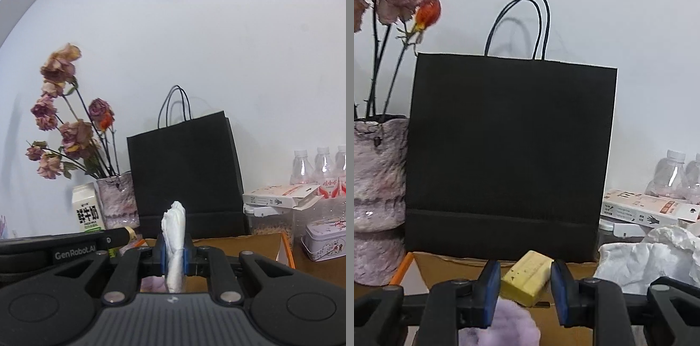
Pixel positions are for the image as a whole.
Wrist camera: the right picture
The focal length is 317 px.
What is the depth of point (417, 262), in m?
0.391
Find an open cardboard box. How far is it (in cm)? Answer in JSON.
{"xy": [452, 267], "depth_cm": 39.8}
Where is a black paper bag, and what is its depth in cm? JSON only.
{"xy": [511, 157], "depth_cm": 38.2}
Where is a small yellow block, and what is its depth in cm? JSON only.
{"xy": [528, 277], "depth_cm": 13.9}
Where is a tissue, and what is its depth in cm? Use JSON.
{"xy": [664, 259], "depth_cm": 15.6}
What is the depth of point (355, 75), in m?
0.443
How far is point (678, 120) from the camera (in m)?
0.493
